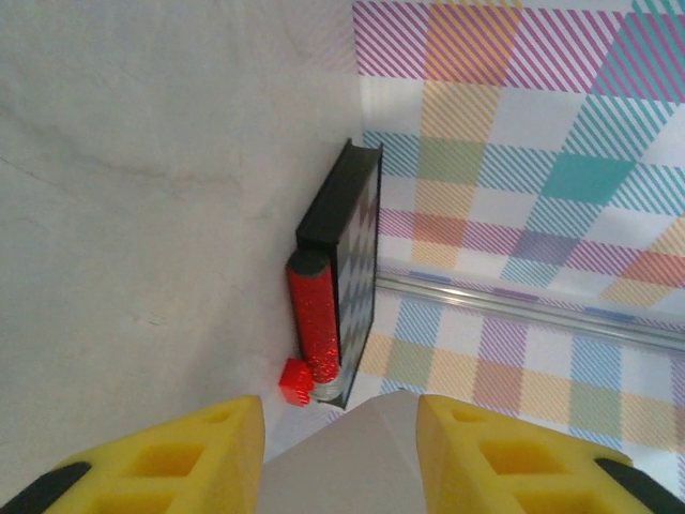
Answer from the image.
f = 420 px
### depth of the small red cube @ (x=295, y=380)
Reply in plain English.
44cm.

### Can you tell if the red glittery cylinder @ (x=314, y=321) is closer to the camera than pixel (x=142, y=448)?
Nope.

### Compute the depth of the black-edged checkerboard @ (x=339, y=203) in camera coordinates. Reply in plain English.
Looks like 43cm.

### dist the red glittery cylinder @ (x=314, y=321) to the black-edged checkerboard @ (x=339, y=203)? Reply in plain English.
12cm or so.

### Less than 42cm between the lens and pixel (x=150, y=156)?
Yep.

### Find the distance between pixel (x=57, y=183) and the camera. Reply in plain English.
Maybe 15cm.

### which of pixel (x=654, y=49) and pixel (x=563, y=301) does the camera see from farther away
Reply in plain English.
Pixel (x=563, y=301) is further away.

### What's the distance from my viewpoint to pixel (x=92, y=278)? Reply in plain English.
Around 17cm.

